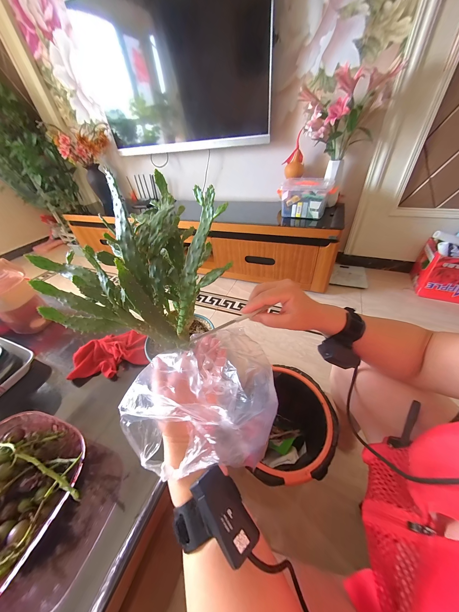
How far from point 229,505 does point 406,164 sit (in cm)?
172.5

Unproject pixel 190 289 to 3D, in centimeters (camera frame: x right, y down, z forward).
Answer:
(-5.7, -2.5, 29.5)

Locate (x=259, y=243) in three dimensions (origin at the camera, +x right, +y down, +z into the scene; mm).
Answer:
(181, -376, 1210)

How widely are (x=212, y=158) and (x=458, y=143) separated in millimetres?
1381

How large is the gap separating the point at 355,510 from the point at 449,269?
1261 mm

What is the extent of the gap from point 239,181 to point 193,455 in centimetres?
165.3

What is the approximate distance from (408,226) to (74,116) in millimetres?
2819

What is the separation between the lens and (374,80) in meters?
0.931

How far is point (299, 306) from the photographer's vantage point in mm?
307

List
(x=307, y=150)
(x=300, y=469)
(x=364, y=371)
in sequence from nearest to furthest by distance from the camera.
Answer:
(x=364, y=371) → (x=300, y=469) → (x=307, y=150)

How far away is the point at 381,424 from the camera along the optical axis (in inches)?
15.48

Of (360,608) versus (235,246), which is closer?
(360,608)

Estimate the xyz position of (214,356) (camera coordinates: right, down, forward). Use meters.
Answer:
(-0.024, 0.081, 0.325)

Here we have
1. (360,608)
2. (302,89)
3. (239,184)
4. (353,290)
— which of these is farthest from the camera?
(239,184)

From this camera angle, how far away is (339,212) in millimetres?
1368

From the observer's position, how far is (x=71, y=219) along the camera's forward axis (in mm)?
1812

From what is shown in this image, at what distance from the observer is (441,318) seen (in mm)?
1120

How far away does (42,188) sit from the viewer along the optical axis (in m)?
1.944

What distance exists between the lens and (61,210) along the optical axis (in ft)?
7.030

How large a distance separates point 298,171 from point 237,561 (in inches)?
62.05

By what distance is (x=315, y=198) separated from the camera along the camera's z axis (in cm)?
107.3

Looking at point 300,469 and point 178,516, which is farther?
point 300,469

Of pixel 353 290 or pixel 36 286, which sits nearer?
pixel 36 286
